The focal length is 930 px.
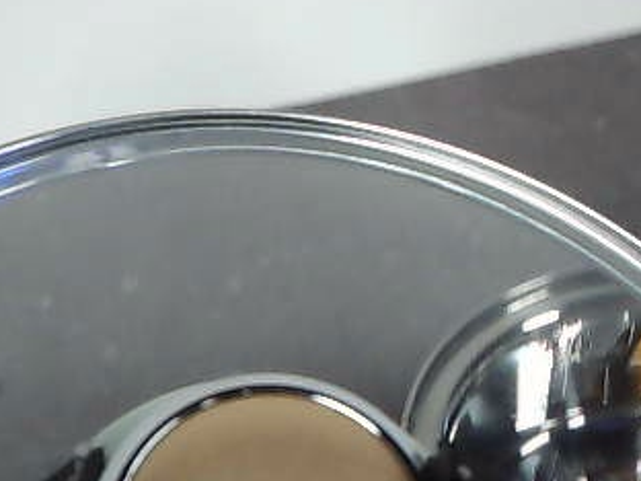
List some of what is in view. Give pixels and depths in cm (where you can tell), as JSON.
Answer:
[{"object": "steamer", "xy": [561, 412], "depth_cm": 41.9}, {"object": "glass lid", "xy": [9, 350]}]

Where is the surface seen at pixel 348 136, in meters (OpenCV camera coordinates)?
(0.006, -0.021, 0.191)

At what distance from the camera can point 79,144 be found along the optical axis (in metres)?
0.182

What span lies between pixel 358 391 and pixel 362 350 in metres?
0.033

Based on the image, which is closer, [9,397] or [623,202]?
[9,397]

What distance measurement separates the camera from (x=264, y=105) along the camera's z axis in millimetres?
861

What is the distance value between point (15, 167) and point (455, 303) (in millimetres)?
435

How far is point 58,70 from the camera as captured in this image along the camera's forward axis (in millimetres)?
799

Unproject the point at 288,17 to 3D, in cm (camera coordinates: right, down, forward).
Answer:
(-2.8, -19.2, 81.4)

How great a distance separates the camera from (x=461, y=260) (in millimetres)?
612

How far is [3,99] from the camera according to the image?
2.639 feet

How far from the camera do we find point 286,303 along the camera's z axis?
624 millimetres

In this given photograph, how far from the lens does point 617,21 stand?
34.83 inches

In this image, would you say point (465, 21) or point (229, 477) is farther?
point (465, 21)

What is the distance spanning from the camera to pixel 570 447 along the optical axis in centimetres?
41.7

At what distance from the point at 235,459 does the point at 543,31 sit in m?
0.826

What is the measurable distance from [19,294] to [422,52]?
1.372 ft

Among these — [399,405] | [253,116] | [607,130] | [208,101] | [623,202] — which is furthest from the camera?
[208,101]
